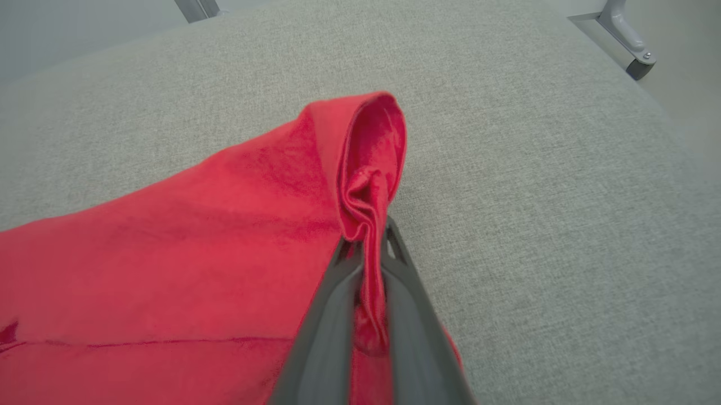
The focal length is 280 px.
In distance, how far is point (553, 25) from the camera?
0.236 meters

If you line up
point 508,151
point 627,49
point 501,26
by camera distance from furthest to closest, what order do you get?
point 627,49 → point 501,26 → point 508,151

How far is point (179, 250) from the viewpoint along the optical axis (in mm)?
149

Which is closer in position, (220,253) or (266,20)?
(220,253)

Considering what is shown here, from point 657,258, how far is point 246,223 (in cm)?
22.2

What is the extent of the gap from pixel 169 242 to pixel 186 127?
0.323ft

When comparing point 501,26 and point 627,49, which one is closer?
point 501,26

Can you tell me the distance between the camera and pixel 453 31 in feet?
0.787

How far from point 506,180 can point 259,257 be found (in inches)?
5.87

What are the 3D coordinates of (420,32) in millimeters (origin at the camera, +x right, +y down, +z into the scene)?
(54, -149, 241)

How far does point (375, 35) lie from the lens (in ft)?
0.802

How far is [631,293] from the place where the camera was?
0.135 metres

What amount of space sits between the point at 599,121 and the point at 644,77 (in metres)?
0.791

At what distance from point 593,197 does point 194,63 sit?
12.82 inches

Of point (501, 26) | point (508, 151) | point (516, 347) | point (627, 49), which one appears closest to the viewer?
point (516, 347)

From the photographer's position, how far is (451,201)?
0.538 ft

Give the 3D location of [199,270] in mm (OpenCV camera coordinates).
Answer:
(-83, 36, 143)

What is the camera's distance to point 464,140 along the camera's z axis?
0.600 feet

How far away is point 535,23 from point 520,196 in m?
0.182

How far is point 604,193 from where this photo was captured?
0.525 feet

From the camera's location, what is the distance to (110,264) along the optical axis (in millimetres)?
148

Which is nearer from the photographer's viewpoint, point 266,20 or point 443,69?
point 443,69

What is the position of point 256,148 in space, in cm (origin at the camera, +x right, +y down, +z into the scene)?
(-5.8, -3.0, 15.6)
